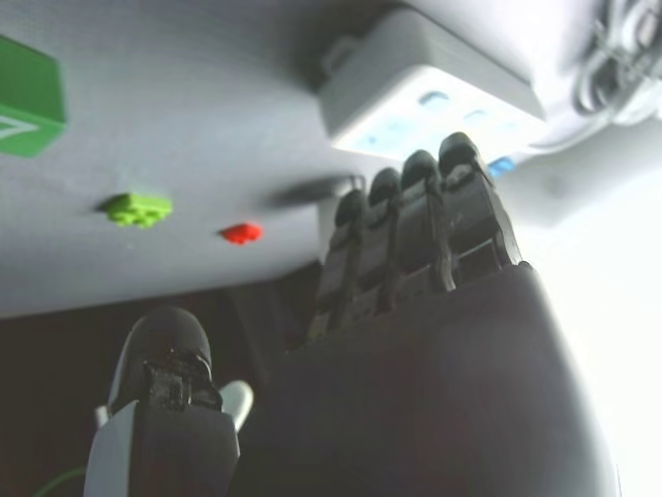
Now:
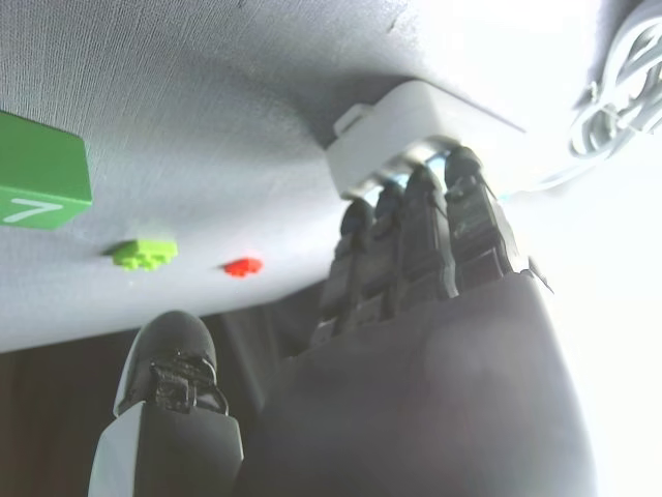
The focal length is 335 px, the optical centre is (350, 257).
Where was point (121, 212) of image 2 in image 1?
[109, 158]
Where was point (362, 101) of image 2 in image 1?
[350, 32]
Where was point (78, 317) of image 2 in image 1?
[79, 282]
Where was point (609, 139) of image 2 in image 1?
[618, 91]
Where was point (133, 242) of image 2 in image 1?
[126, 196]
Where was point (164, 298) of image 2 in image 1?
[165, 265]
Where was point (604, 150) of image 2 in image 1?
[612, 105]
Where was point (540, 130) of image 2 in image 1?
[544, 84]
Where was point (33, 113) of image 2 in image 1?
[6, 29]
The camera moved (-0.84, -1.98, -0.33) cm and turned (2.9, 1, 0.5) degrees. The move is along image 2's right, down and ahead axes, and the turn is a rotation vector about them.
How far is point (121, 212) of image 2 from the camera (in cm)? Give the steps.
Match in image 1: (109, 158)
Lens distortion: small
With the camera's turn undone = (109, 158) rotated by (-2.9, -1, -0.5) degrees = (103, 177)
Disparity in y = 177 - 212 = -35 px
Pixels from centre = 177 - 257 = -80 px
Depth = (focal length * move down - pixels from centre * move ahead) / disparity = (335 * (-1.98) - (-80) * (-0.33)) / (-35) = (-663.3 - 26.4) / (-35) = -689.7 / (-35) = 19.7 cm
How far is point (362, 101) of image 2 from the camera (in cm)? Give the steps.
Match in image 1: (350, 32)
Lens distortion: small
With the camera's turn undone = (350, 32) rotated by (-2.9, -1, -0.5) degrees = (342, 56)
Disparity in y = 56 - 101 = -45 px
Pixels from centre = 56 - 257 = -201 px
Depth = (focal length * move down - pixels from centre * move ahead) / disparity = (335 * (-1.98) - (-201) * (-0.33)) / (-45) = (-663.3 - 66.33) / (-45) = -729.63 / (-45) = 16.2 cm
